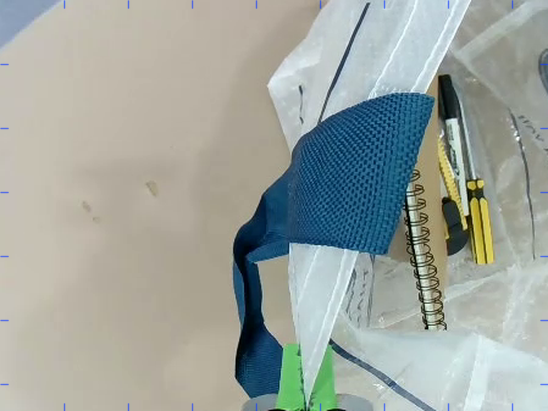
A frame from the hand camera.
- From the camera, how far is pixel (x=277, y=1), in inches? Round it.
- The depth is 14 in.
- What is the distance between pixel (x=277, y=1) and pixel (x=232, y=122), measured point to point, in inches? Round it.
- Close to 4 in.
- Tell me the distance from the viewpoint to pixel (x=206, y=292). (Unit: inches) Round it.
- About 15 in from the camera.
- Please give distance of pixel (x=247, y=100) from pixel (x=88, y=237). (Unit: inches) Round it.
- 7 in
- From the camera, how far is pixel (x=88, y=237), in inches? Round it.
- Its depth is about 14 in.
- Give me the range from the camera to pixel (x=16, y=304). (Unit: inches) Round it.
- Roughly 14 in.
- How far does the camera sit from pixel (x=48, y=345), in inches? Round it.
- 14 in.
